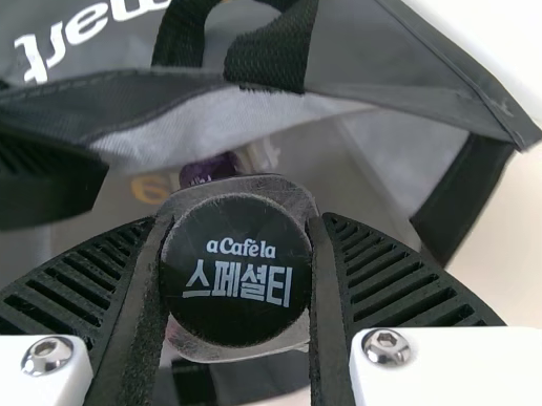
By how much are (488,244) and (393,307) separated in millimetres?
297

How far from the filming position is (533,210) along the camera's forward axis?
1.113ft

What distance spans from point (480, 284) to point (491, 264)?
0.063 ft

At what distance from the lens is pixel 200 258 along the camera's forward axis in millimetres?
98

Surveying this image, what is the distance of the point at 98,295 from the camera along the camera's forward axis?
8.3 cm

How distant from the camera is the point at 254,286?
0.319 feet

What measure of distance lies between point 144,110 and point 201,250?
82 millimetres

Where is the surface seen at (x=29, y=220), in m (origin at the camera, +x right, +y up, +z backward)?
(-0.083, -0.006, -0.142)

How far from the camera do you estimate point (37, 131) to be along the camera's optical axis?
0.153 metres

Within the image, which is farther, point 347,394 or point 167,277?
point 167,277

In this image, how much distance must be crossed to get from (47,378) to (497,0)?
14.76 inches

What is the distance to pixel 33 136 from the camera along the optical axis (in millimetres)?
149

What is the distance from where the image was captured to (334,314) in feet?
0.256

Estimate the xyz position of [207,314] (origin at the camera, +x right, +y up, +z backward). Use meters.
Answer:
(-0.015, -0.026, -0.098)

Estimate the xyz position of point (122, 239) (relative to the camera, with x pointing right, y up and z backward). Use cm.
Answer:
(-3.8, -0.9, -10.5)

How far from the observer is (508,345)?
0.064 metres

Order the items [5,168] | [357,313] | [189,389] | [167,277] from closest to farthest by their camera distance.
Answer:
[357,313] → [167,277] → [5,168] → [189,389]

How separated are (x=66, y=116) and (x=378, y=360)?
5.56 inches

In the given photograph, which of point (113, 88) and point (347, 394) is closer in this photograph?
point (347, 394)

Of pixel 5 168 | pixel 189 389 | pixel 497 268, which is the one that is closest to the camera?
pixel 5 168

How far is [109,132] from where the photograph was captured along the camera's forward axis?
15.9 centimetres
